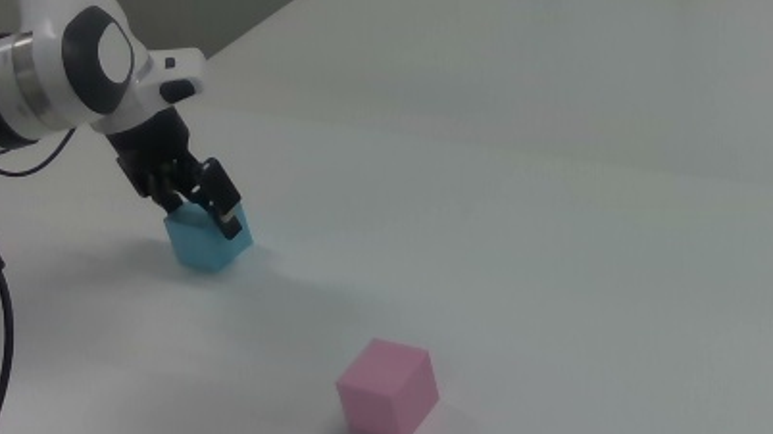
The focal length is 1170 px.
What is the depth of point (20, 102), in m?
1.041
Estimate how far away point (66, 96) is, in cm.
104.0
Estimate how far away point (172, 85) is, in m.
1.171
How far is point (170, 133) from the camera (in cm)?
121.1
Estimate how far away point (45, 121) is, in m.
1.057
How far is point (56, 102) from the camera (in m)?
1.043
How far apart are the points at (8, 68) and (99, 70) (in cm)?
7.7
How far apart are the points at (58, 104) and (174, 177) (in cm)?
21.3
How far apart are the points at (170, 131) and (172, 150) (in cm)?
2.0
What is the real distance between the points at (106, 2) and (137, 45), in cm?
5.9
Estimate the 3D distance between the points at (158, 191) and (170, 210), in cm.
4.1
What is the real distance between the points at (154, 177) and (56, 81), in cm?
23.8
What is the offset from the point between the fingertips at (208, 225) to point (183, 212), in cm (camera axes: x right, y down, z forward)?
-3.4, -1.5, 2.0
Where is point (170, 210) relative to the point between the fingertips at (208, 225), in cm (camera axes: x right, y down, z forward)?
-4.5, -1.7, 0.4
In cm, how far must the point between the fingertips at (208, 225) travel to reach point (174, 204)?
4.8
